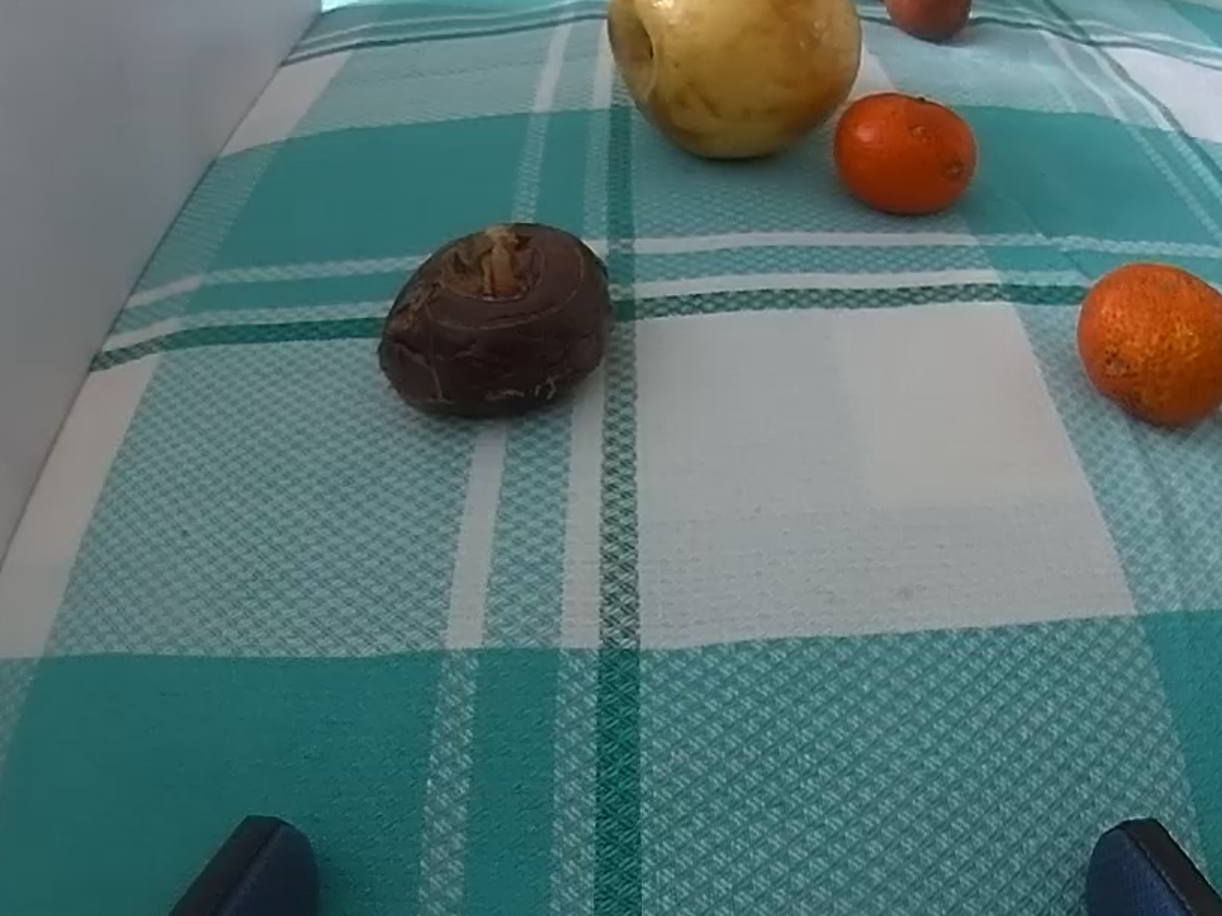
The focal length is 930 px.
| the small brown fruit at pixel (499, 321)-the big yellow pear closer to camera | The small brown fruit. |
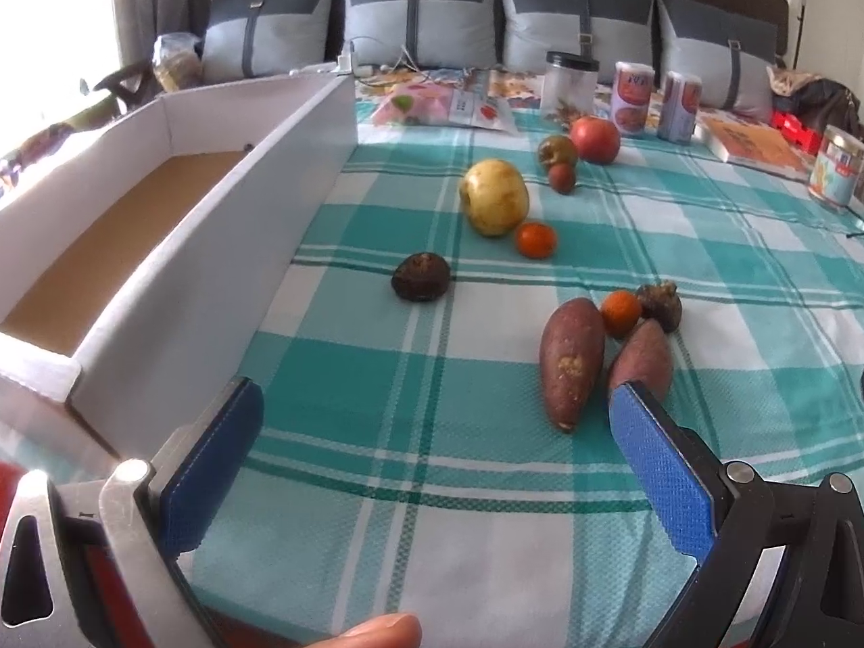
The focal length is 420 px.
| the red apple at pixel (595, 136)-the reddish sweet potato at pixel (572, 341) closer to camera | The reddish sweet potato. |
